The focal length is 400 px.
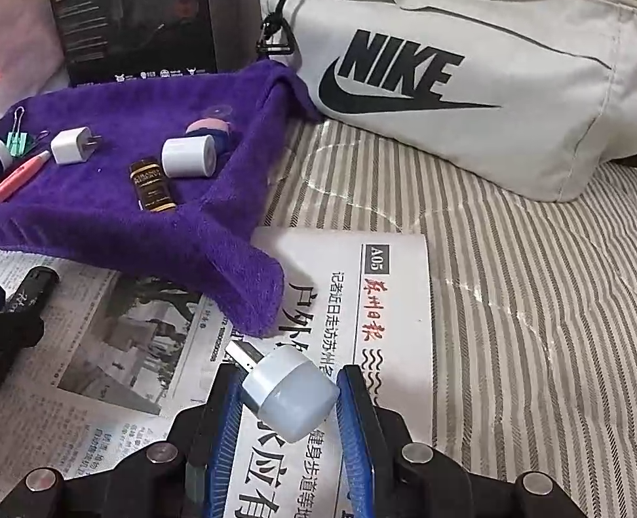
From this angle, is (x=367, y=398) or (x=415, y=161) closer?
(x=367, y=398)

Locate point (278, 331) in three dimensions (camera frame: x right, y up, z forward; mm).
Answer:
(-18, -34, 185)

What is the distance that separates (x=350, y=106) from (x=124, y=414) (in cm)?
26.6

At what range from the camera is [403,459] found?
0.245ft

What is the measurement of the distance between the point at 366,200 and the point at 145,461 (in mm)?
219

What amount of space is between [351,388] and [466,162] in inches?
8.86

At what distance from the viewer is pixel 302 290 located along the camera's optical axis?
20.1cm

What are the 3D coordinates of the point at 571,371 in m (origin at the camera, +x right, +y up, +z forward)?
(0.129, -0.055, 0.170)

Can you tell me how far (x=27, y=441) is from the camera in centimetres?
13.7

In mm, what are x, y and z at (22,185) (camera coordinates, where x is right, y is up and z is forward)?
(-260, 69, 283)

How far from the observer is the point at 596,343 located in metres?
0.18

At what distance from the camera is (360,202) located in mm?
260

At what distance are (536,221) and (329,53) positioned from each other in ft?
0.64

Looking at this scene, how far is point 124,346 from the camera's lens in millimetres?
181

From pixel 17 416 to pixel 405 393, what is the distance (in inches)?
7.34

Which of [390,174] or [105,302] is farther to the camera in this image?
[390,174]

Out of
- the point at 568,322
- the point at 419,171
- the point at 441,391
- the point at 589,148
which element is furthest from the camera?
the point at 419,171

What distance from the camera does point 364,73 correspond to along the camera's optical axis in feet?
0.90

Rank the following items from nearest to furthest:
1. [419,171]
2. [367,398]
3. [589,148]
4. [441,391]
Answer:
[367,398] → [441,391] → [589,148] → [419,171]

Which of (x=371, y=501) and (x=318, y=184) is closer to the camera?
(x=371, y=501)

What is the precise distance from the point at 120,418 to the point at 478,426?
6.17 inches

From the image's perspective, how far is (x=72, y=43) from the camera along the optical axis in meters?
0.38

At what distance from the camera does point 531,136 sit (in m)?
0.23
